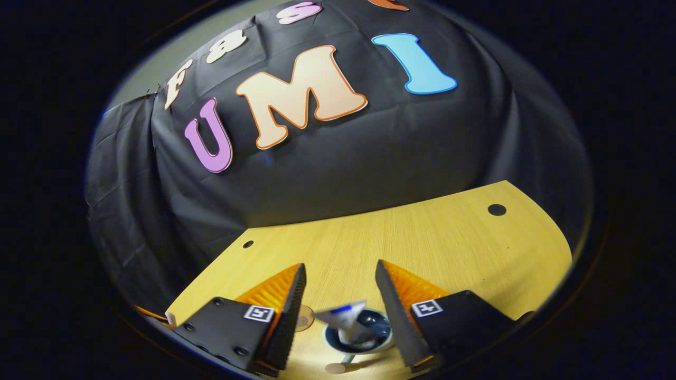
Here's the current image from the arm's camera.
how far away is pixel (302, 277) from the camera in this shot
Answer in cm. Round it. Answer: I'd estimate 12 cm.
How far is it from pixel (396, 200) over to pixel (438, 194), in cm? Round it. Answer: That's roughly 14 cm.
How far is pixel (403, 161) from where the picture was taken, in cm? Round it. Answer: 45 cm or so.
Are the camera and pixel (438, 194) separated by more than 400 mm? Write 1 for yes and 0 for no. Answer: 1
